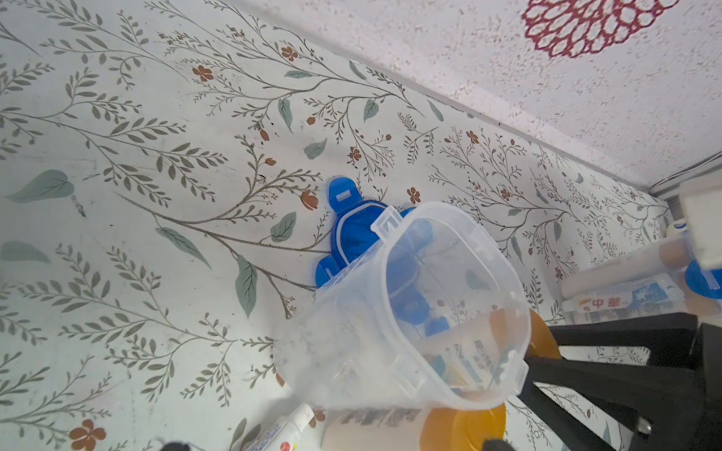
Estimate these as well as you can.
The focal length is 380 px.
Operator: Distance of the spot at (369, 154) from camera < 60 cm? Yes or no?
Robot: yes
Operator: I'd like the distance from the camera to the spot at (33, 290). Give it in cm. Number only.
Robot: 19.4
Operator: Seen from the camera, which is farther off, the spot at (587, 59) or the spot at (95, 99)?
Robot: spot at (587, 59)
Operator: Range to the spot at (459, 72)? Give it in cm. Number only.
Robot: 47.4
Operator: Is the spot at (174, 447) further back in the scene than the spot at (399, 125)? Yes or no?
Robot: no
